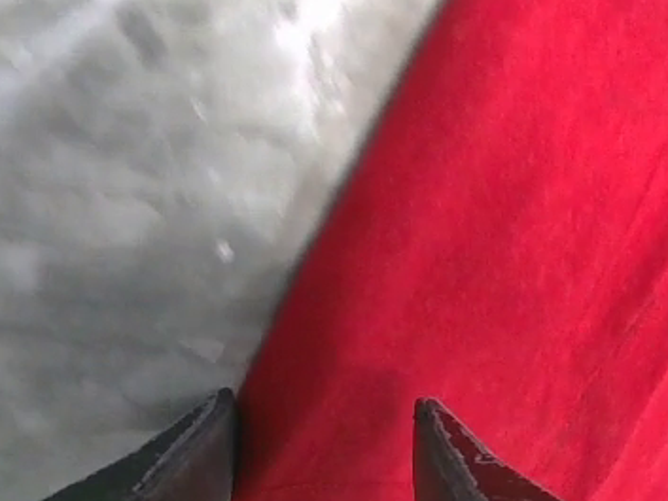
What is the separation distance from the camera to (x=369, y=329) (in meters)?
0.156

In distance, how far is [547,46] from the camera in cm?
14.9

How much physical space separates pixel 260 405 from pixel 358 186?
0.049m

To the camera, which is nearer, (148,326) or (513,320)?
(148,326)

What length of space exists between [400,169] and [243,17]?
4.2 cm

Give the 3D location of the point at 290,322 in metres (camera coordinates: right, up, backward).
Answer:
(-0.009, -0.014, -0.147)

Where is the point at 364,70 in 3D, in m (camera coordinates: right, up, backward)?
(0.005, 0.031, -0.133)

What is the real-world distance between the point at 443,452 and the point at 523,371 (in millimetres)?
89

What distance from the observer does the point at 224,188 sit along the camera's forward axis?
0.424ft

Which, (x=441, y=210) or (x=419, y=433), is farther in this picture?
(x=441, y=210)

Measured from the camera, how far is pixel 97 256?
0.123 m

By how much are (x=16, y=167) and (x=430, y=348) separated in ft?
0.315

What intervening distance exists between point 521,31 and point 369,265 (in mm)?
53

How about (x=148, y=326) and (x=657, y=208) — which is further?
(x=657, y=208)

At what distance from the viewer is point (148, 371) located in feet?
0.449

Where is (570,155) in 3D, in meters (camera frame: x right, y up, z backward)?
(0.052, 0.021, -0.165)

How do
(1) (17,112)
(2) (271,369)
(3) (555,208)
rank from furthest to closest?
(3) (555,208), (2) (271,369), (1) (17,112)

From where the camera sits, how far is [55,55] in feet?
0.355

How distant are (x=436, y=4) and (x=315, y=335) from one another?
0.066 meters

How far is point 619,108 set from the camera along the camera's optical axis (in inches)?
6.58

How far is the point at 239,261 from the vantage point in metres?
0.137

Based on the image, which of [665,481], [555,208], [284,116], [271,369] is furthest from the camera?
[665,481]

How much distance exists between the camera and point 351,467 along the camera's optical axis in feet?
0.556
